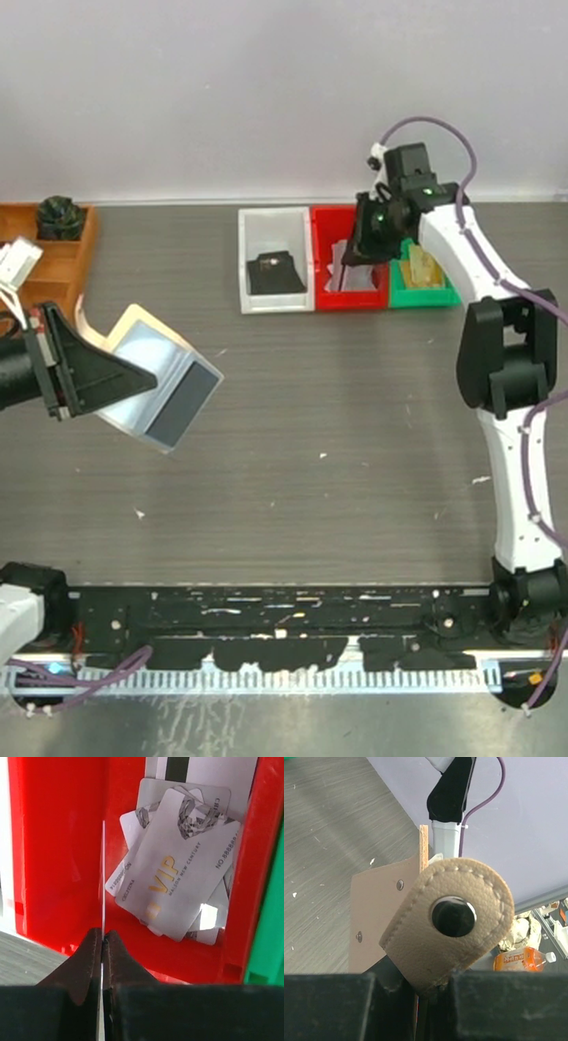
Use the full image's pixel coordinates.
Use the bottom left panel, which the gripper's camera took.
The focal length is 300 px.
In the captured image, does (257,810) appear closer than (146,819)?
Yes

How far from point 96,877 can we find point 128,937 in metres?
0.050

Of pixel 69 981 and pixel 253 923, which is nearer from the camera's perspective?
pixel 69 981

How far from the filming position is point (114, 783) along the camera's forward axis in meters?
0.199

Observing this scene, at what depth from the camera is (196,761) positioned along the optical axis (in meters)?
0.174

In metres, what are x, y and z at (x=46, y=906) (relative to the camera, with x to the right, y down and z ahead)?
(-0.056, 0.005, 0.173)

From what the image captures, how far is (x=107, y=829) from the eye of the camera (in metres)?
0.210

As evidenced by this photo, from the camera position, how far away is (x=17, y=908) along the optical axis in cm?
16.1

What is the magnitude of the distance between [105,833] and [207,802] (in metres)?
0.072

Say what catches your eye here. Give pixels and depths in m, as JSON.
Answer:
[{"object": "credit card", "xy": [103, 877], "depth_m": 0.220}]

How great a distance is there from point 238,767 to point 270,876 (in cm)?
8.3

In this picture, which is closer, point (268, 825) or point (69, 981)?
point (69, 981)

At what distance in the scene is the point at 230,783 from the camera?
171 mm

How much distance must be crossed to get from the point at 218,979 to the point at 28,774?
127 mm

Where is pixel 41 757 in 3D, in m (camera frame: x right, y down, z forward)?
(-0.049, -0.069, 0.143)

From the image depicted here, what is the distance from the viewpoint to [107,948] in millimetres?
112

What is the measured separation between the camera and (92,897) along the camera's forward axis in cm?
21.9

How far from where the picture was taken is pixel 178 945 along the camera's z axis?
8.04 inches
